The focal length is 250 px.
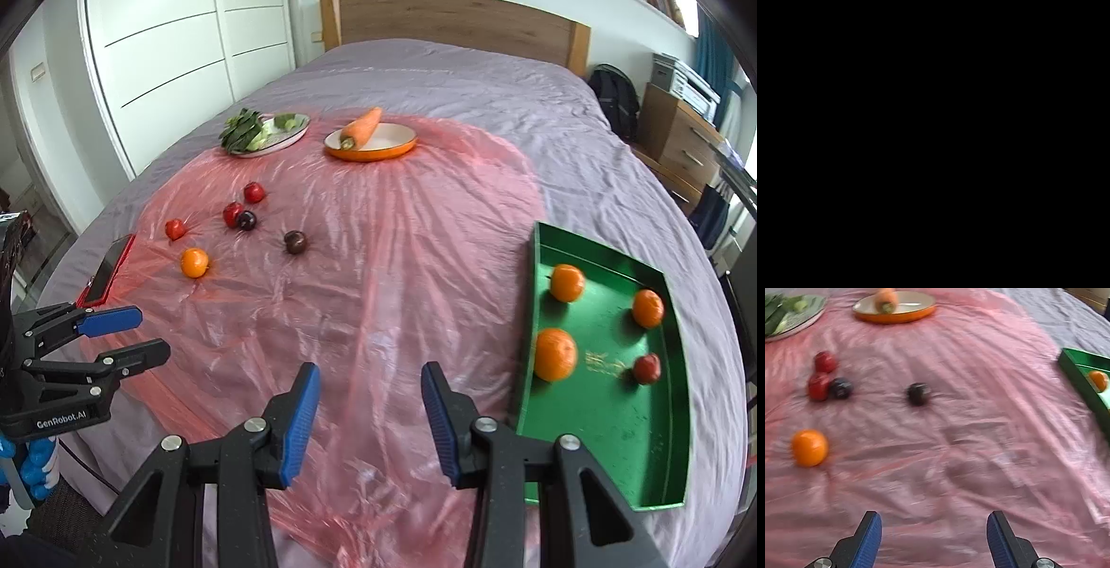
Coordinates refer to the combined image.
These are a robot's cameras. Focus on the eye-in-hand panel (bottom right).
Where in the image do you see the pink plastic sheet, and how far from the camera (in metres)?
(931,444), 0.248 metres

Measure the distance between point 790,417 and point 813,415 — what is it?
0.03m

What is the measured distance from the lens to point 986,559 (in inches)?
6.91

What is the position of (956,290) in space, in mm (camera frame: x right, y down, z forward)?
(45, -319, 499)

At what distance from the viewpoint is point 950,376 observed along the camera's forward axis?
0.31m

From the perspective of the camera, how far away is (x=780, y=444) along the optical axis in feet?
0.75

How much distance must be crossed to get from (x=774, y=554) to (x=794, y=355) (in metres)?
0.30

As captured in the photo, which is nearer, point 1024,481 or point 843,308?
point 1024,481

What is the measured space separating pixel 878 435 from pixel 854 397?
0.228 ft

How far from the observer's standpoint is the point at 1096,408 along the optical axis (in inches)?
12.33

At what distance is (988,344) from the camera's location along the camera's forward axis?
379mm

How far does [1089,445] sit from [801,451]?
1.082ft

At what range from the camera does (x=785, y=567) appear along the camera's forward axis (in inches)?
5.84

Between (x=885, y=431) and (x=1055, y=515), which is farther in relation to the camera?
(x=885, y=431)

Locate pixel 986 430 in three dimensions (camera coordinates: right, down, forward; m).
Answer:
(0.053, 0.003, 0.264)

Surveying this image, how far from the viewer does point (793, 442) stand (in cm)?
21.2

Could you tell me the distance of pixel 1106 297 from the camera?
4.677 feet

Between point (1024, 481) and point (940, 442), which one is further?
point (940, 442)
